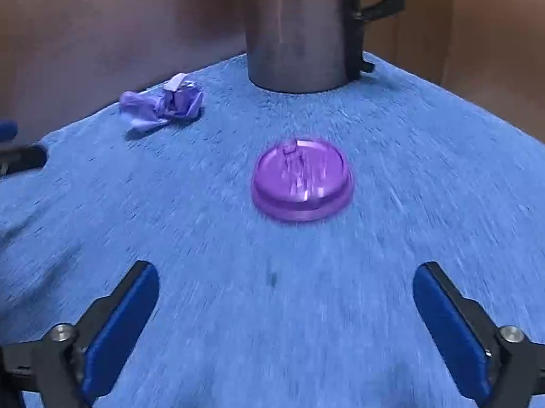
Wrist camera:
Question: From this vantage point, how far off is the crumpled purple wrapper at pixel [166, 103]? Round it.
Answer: The range from the camera to the crumpled purple wrapper at pixel [166, 103] is 33 centimetres.

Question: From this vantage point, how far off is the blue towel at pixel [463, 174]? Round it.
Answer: The range from the camera to the blue towel at pixel [463, 174] is 25 centimetres.

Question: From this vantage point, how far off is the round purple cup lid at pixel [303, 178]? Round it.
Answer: The range from the camera to the round purple cup lid at pixel [303, 178] is 24 centimetres.

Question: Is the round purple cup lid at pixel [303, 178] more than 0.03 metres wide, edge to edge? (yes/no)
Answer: Yes.

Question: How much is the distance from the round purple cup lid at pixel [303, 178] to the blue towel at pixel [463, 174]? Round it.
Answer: Taking depth into account, the round purple cup lid at pixel [303, 178] and the blue towel at pixel [463, 174] are 14 centimetres apart.

